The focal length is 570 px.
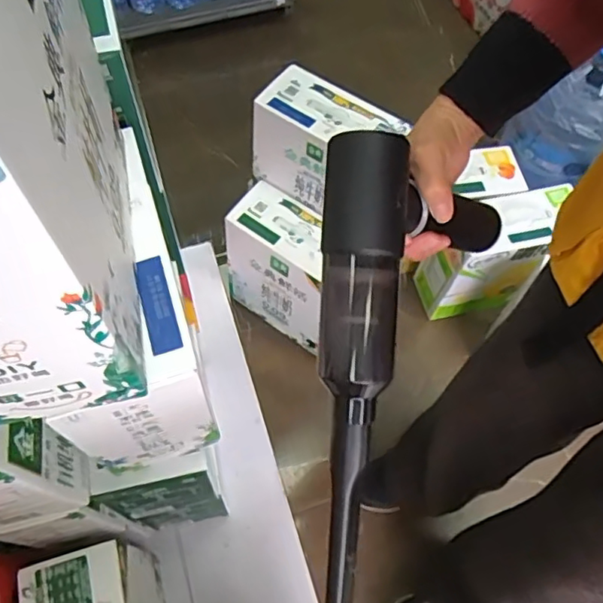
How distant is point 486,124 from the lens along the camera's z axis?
0.470m

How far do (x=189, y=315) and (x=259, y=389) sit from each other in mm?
346

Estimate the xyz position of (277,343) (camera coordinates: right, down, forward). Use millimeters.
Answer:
(-55, 90, 1274)

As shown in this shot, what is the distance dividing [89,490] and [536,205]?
896 mm

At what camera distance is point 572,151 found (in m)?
1.248

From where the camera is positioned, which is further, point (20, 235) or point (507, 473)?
point (507, 473)

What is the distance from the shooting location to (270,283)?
1.127 meters

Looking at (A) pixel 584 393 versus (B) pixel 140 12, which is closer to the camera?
(A) pixel 584 393

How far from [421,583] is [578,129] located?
924 millimetres

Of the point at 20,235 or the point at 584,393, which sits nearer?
the point at 20,235

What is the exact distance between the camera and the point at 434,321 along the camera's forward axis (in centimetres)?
129.6

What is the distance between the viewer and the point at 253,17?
5.266 ft

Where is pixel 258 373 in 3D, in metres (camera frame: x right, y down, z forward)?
(-0.093, 0.146, 1.206)

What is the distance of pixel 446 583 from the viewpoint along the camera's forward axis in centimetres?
97.4

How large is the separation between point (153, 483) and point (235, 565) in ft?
1.358

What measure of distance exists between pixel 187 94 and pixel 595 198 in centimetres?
137.5

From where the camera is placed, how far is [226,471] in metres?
1.037

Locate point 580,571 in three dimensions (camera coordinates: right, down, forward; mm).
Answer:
(280, 270, 614)

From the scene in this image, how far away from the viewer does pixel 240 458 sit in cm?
105.0

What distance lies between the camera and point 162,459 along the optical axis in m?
0.633

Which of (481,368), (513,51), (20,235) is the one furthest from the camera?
(481,368)

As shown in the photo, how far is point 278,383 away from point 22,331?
96.8 centimetres

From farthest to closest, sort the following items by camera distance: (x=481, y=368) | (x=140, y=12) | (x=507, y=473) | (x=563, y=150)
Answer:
(x=140, y=12), (x=563, y=150), (x=507, y=473), (x=481, y=368)
